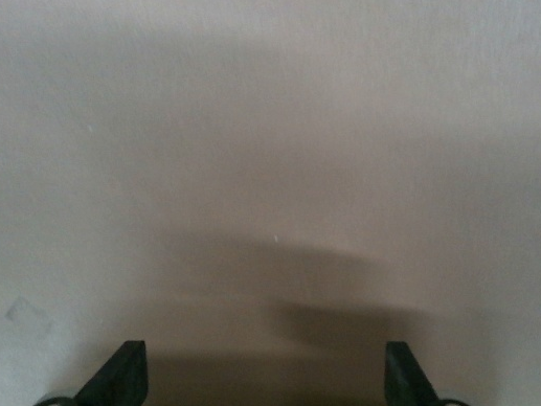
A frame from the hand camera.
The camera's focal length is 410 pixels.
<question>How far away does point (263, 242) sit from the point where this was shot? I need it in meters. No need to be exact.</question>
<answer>0.19 metres</answer>
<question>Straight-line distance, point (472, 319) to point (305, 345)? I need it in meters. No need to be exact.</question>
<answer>0.08 metres</answer>
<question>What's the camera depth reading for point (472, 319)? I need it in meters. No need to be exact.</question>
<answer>0.19 metres</answer>
